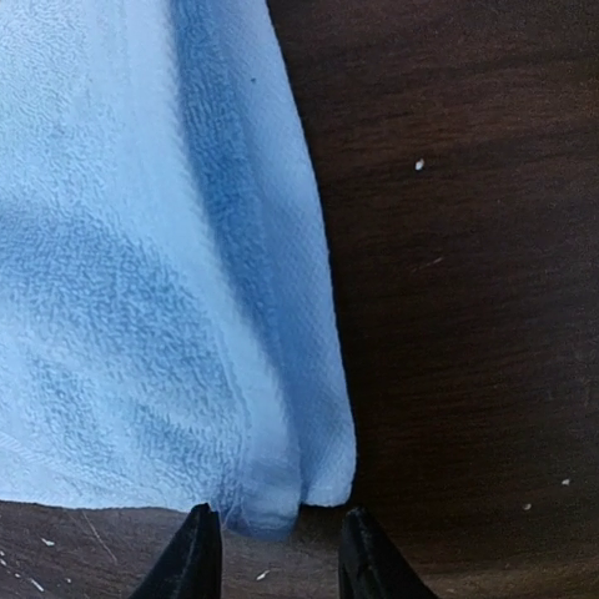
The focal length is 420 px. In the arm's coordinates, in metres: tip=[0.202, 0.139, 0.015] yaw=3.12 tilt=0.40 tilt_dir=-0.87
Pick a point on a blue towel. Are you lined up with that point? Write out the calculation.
Blue towel: pixel (100, 317)
Where the gripper would land: (284, 511)
Error right in the image ≈ -0.044 m
Error up in the image ≈ 0.049 m
Image right, in the arm's axes = (cos(yaw), sin(yaw)) = (cos(3.12), sin(3.12)) = (-1.000, 0.022)
Image up, in the arm's axes = (-sin(yaw), cos(yaw)) = (-0.022, -1.000)
Move = error right × image right + error up × image up = -0.044 × (-1.000, 0.022) + 0.049 × (-0.022, -1.000) = (0.043, -0.050) m
Target = tip + move = (0.202, 0.139) + (0.043, -0.050) = (0.245, 0.089) m
Distance to move = √(0.043² + (-0.050)²) = 0.066 m
Lined up (within 0.02 m)? 0.066 ≥ 0.02, so no
